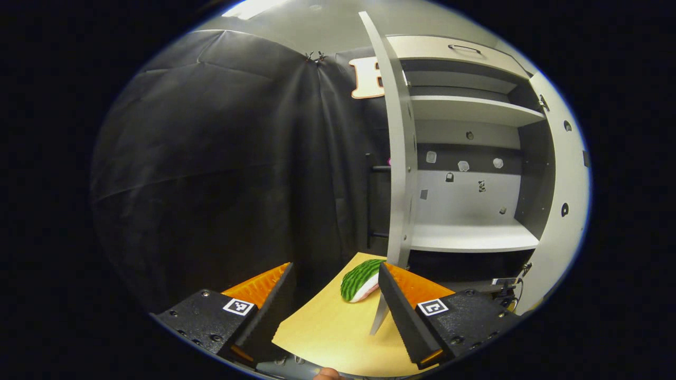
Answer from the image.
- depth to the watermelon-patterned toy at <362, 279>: 58 centimetres
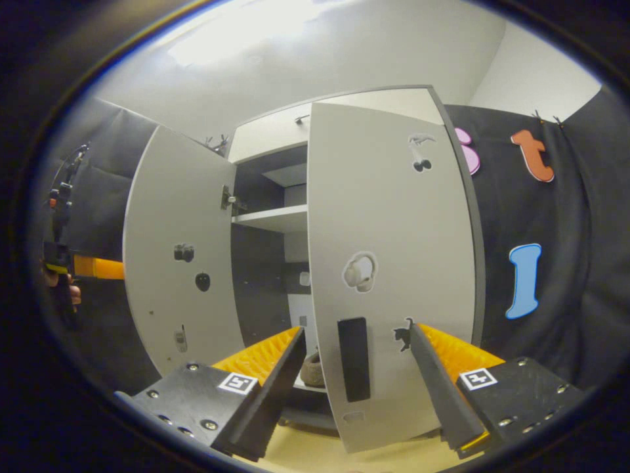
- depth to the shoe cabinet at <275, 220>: 50 centimetres
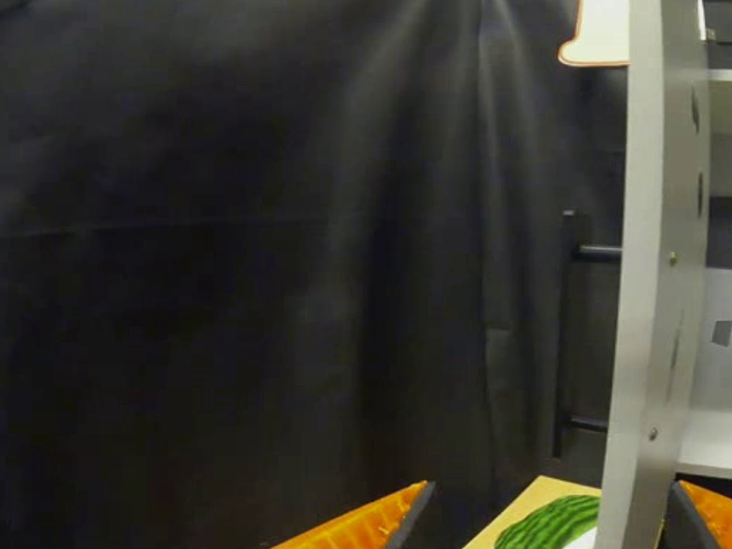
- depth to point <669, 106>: 16 centimetres
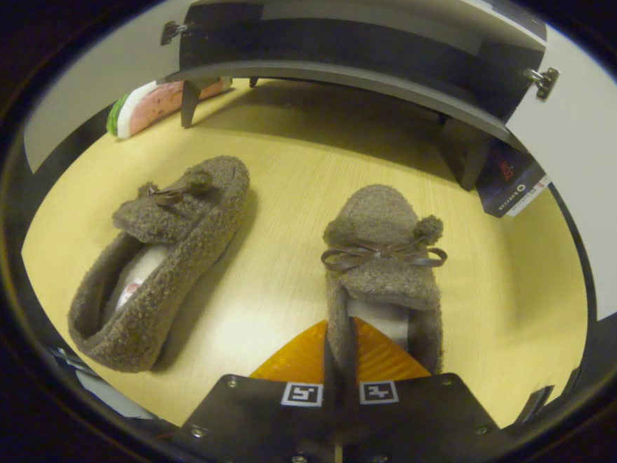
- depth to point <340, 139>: 30 centimetres
